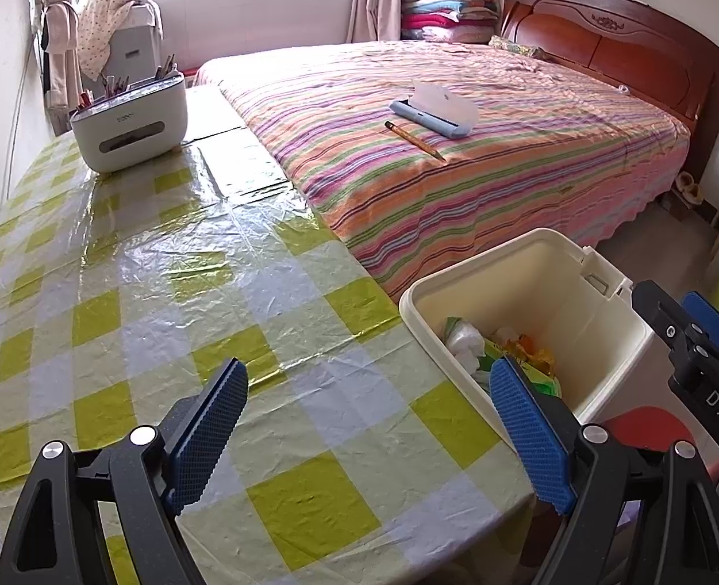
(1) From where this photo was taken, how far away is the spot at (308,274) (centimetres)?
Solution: The depth is 30.2 centimetres.
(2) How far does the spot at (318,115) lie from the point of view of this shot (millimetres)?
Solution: Maybe 572 millimetres.
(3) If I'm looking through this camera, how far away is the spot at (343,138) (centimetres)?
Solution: The camera is 50.0 centimetres from the spot at (343,138).
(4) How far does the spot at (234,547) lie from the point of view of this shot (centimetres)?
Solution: 15.0 centimetres, roughly.
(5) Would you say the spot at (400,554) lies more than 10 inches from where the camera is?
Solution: No.
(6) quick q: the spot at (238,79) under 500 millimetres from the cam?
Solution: No.
